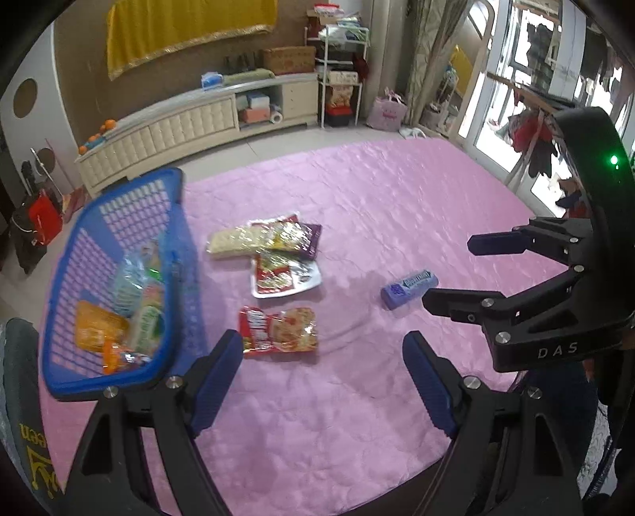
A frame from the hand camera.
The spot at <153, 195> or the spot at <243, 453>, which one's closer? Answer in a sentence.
From the camera's viewpoint, the closer of the spot at <243, 453> and the spot at <153, 195> is the spot at <243, 453>.

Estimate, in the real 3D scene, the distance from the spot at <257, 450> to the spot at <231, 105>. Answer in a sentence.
From the spot at <257, 450> to the spot at <231, 105> it is 163.6 cm.

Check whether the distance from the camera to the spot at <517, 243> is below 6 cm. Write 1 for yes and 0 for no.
0

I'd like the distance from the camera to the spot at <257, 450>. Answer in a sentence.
The range from the camera to the spot at <257, 450> is 18.4 cm.

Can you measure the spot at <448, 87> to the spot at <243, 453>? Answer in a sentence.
The 3D distance between the spot at <448, 87> and the spot at <243, 453> comes to 296.8 cm.

